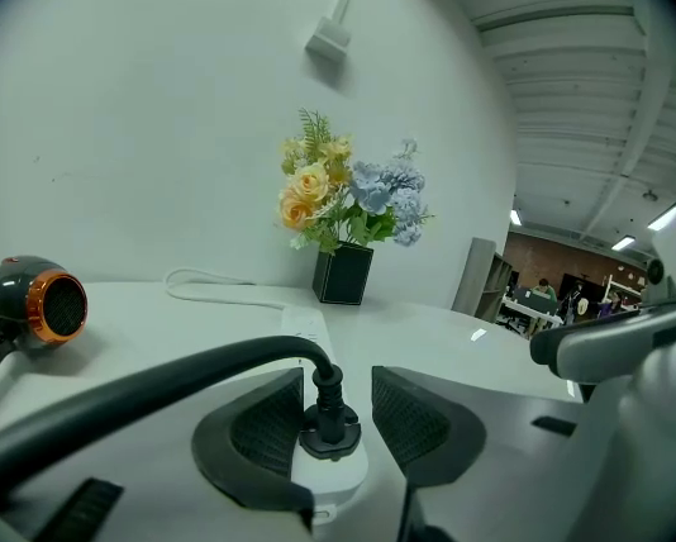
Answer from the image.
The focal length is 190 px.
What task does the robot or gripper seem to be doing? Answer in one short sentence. It seems to be plugging a black cord into a white power strip or unplugging it.
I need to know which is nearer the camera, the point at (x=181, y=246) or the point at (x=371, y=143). point at (x=181, y=246)
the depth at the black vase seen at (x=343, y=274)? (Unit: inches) 14.5
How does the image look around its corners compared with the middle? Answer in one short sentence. The corners look darker than the middle.
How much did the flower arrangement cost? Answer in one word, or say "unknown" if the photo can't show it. Unknown
